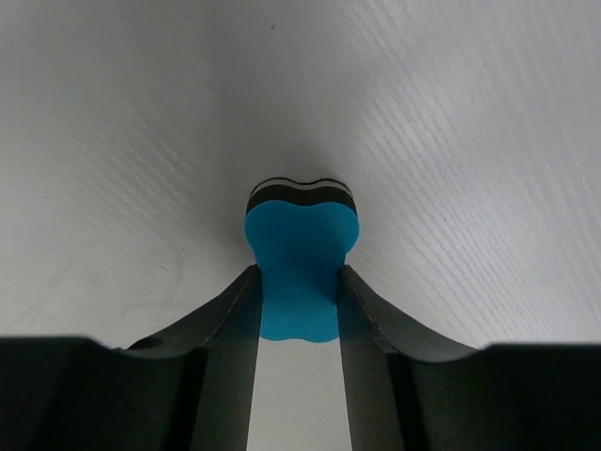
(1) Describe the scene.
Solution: Two dark gripper fingers reach in from the bottom of the view and close around a blue object with rounded, lobed ends and a dark layered edge, which looks like an eraser. Behind it is a plain pale grey surface with soft shadows and faint streaks. Nothing else stands out on the surface.
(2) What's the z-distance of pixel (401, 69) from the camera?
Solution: 11.2 centimetres
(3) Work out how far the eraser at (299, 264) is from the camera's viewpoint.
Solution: 13.7 centimetres
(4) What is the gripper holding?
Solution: a blue eraser-like object
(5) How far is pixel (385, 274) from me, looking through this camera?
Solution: 16.2 centimetres
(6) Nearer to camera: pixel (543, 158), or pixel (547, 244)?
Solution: pixel (543, 158)
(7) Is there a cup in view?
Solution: no
